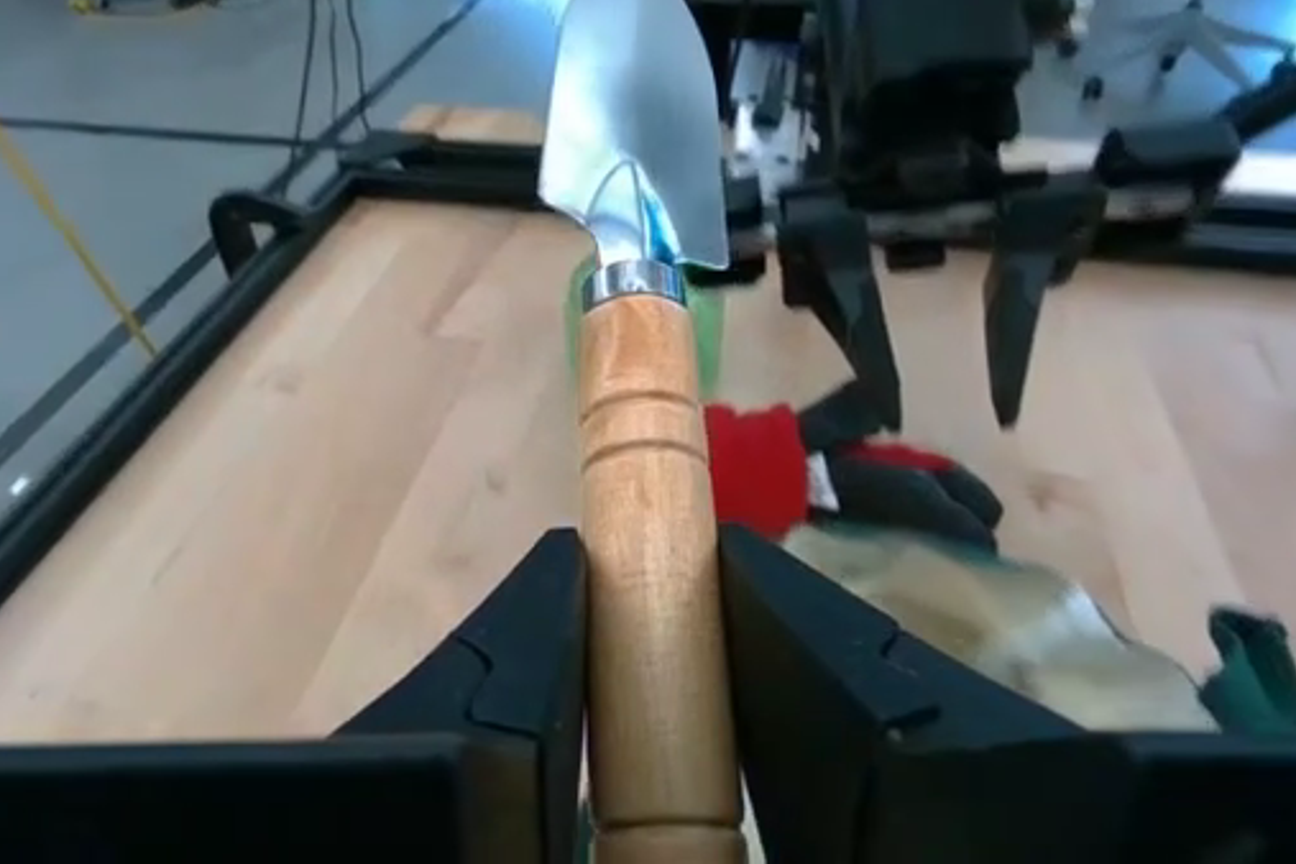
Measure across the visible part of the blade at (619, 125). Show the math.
Real size ≈ 2.8 cm
Edge pixels: (549, 130), (717, 120)
Size in the image = sqrt((717 - 549)^2 + (130 - 120)^2) = 168 px
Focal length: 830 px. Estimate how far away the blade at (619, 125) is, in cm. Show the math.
Distance = focal length * real size / size in the image = 830 * 2.8 / 168 = 13.8 cm
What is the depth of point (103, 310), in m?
2.140
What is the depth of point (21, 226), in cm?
249.0
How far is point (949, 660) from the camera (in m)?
0.068
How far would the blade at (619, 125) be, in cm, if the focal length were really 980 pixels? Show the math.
Distance = focal length * real size / size in the image = 980 * 2.8 / 168 = 16.3 cm
